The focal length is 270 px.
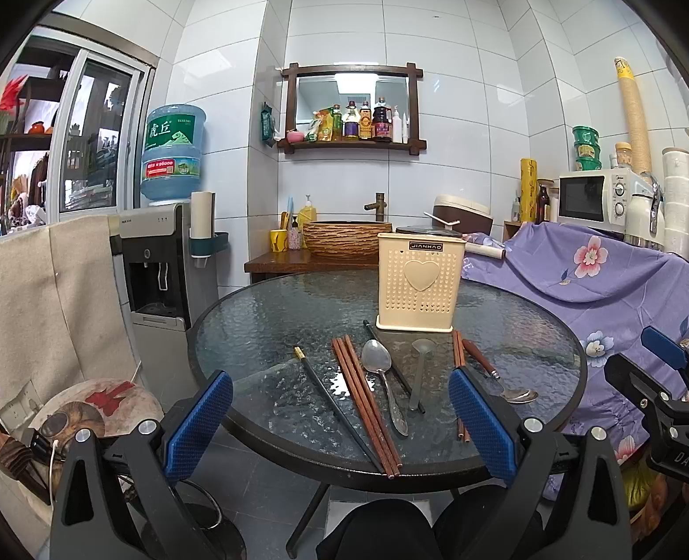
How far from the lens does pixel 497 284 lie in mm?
870

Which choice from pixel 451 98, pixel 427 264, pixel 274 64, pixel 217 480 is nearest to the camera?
pixel 427 264

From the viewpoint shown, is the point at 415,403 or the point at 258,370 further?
the point at 258,370

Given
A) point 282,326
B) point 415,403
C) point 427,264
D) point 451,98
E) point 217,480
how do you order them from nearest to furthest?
point 415,403
point 427,264
point 282,326
point 217,480
point 451,98

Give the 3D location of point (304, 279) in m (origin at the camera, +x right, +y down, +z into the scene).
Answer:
(-0.116, -0.002, 0.775)

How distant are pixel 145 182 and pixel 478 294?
1.183 metres

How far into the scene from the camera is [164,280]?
2.752 ft

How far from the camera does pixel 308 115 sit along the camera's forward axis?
128.6 cm

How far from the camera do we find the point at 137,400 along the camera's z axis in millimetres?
340

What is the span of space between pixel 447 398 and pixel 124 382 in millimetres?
577

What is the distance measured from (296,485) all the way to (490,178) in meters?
1.736

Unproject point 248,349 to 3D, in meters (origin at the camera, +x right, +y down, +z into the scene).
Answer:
(-0.141, 0.102, 0.370)

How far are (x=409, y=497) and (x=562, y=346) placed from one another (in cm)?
73.2

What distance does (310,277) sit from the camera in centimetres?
78.9

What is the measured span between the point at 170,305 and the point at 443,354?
0.949m

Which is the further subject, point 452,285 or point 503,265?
point 503,265

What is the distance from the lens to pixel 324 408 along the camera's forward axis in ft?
0.838

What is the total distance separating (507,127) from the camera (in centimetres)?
120.0

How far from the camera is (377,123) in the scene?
3.825 feet

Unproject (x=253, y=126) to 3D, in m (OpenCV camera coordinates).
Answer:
(-0.383, -0.659, 0.966)

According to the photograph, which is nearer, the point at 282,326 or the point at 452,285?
the point at 452,285

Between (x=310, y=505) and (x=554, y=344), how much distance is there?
757mm

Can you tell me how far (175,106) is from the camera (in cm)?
70.8
